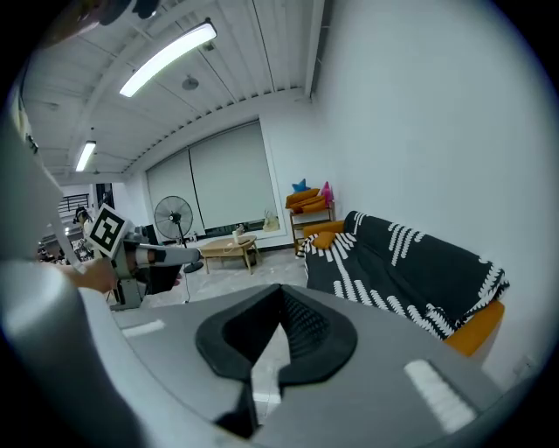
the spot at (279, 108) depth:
1.89 m
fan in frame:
true
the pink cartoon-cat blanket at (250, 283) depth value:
no pink cartoon-cat blanket in view
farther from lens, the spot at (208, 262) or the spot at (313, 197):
the spot at (208, 262)
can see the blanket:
true
